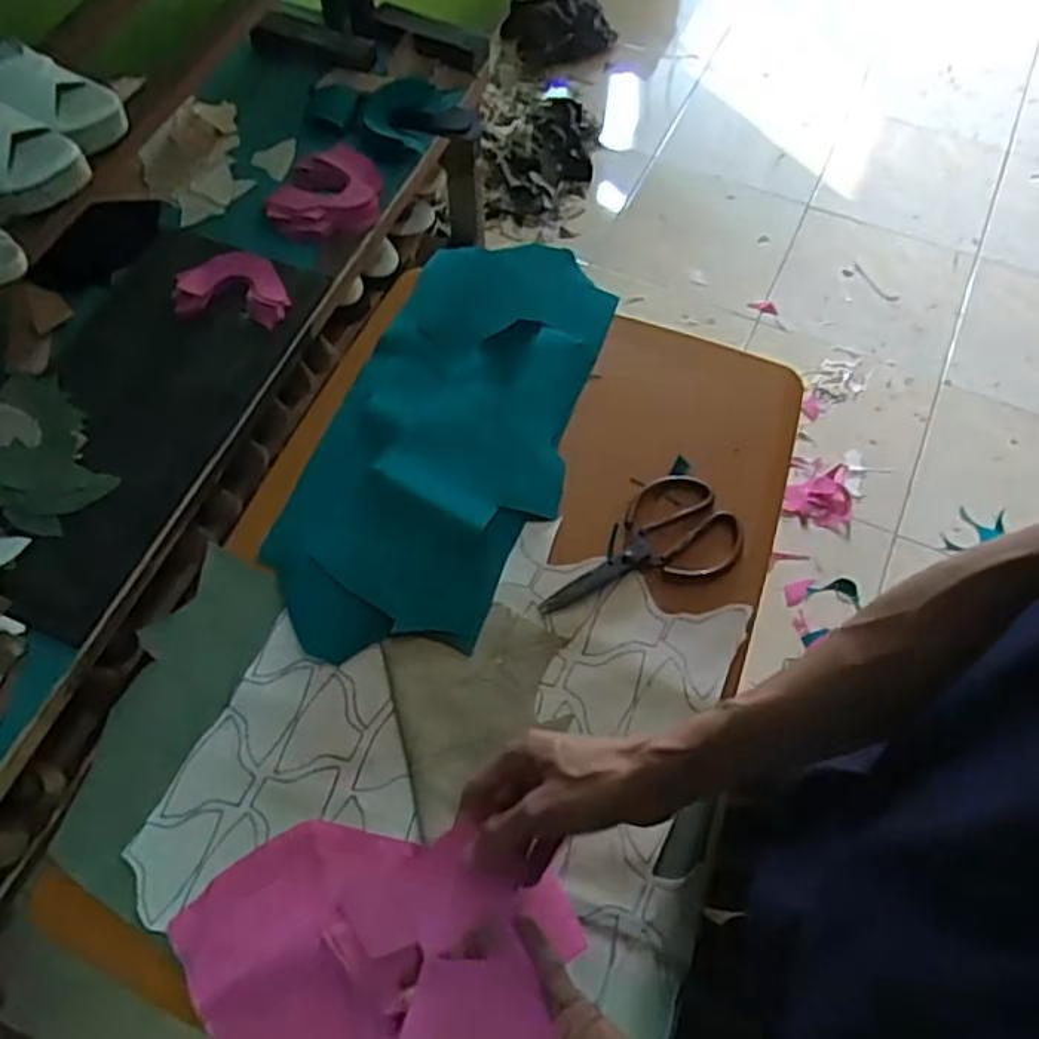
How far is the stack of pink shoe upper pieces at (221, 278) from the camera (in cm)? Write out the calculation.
Opposite edges: (174, 286), (291, 303)
Physical span ≈ 14.9 cm
Span in pixels = √((291 − 174)² + (303 − 286)²) = 118 px
Focal length ≈ 830 px
Depth = focal length × physical span ÷ span in pixels = 830 × 14.9 ÷ 118 = 104.8 cm
